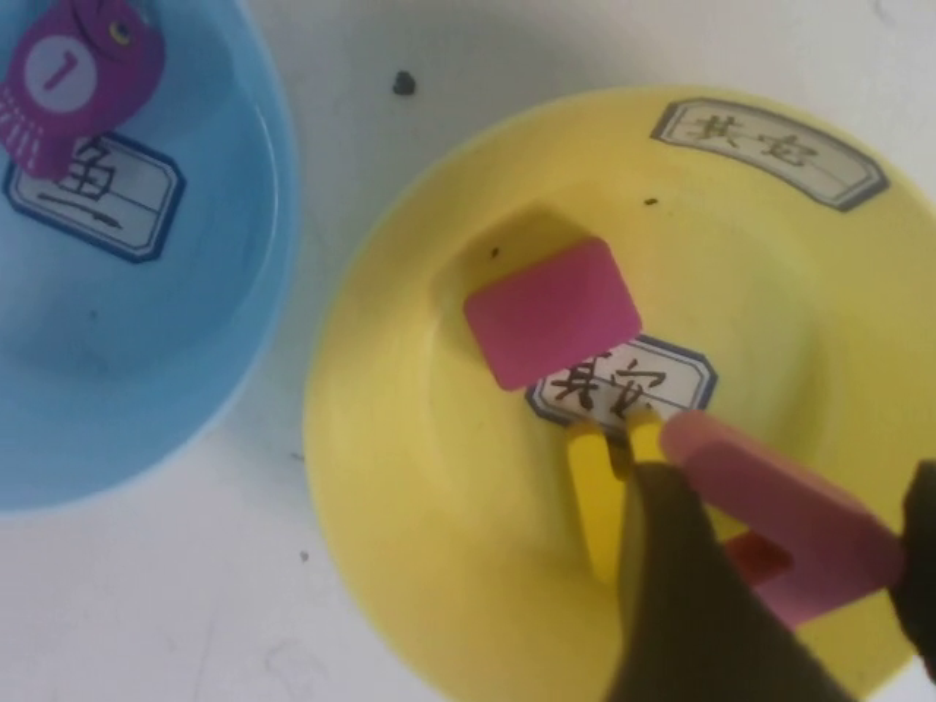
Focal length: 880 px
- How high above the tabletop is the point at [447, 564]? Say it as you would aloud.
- nineteen millimetres
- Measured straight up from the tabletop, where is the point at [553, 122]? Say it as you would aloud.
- forty-two millimetres
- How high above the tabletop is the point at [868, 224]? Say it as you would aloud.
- thirty-one millimetres
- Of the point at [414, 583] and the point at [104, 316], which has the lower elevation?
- the point at [104, 316]
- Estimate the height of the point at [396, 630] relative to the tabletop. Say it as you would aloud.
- forty-five millimetres
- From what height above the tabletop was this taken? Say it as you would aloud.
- one hundred ninety-six millimetres
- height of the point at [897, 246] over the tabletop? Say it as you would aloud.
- thirty-three millimetres
